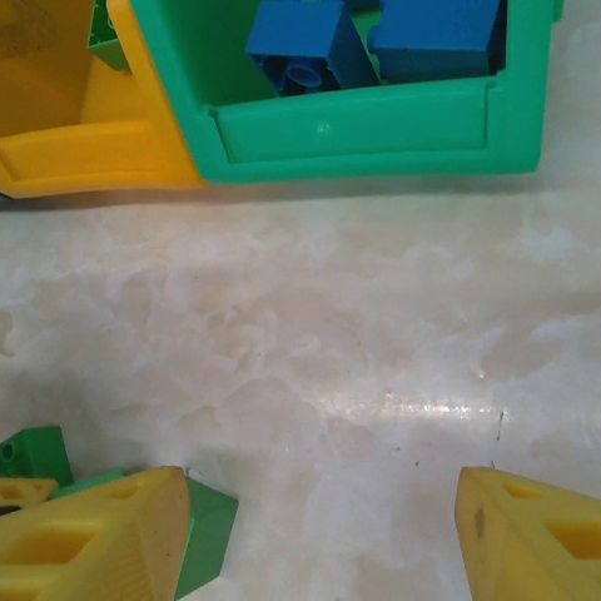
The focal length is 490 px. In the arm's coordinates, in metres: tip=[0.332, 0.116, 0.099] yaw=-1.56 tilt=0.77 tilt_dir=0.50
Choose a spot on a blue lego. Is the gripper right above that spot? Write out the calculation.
Blue lego: pixel (303, 44)
Going straight down, the gripper lands at: (426, 453)
Gap right in the picture ≈ -0.021 m
Gap up in the picture ≈ 0.130 m
Picture right, in the arm's axes = (cos(yaw), sin(yaw)) = (cos(-1.56), sin(-1.56)) = (0.011, -1.000)
Picture up, in the arm's axes = (-sin(yaw), cos(yaw)) = (1.000, 0.011)
Move = gap right · picture right + gap up · picture up = -0.021 · (0.011, -1.000) + 0.130 · (1.000, 0.011) = (0.130, 0.022) m
Goal = tip + move = (0.332, 0.116) + (0.130, 0.022) = (0.462, 0.138) m
Distance to move = √(0.130² + 0.022²) = 0.132 m
Lined up (within 0.02 m)? 0.132 ≥ 0.02, so no
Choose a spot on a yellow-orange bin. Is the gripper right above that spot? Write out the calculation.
Yellow-orange bin: pixel (66, 107)
Going straight down, the gripper lands at: (426, 453)
Gap right in the picture ≈ -0.175 m
Gap up in the picture ≈ 0.173 m
Picture right, in the arm's axes = (cos(yaw), sin(yaw)) = (cos(-1.56), sin(-1.56)) = (0.011, -1.000)
Picture up, in the arm's axes = (-sin(yaw), cos(yaw)) = (1.000, 0.011)
Move = gap right · picture right + gap up · picture up = -0.175 · (0.011, -1.000) + 0.173 · (1.000, 0.011) = (0.171, 0.177) m
Goal = tip + move = (0.332, 0.116) + (0.171, 0.177) = (0.503, 0.293) m
Distance to move = √(0.171² + 0.177²) = 0.246 m
Lined up (within 0.02 m)? 0.246 ≥ 0.02, so no
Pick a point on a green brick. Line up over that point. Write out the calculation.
Green brick: pixel (34, 453)
Going straight down, the gripper lands at: (426, 453)
Gap right in the picture ≈ -0.176 m
Gap up in the picture ≈ -0.003 m
Picture right, in the arm's axes = (cos(yaw), sin(yaw)) = (cos(-1.56), sin(-1.56)) = (0.011, -1.000)
Picture up, in the arm's axes = (-sin(yaw), cos(yaw)) = (1.000, 0.011)
Move = gap right · picture right + gap up · picture up = -0.176 · (0.011, -1.000) + (-0.003) · (1.000, 0.011) = (-0.005, 0.176) m
Goal = tip + move = (0.332, 0.116) + (-0.005, 0.176) = (0.327, 0.292) m
Distance to move = √((-0.005)² + 0.176²) = 0.176 m
Lined up to begin with (within 0.02 m)? 0.176 ≥ 0.02, so no
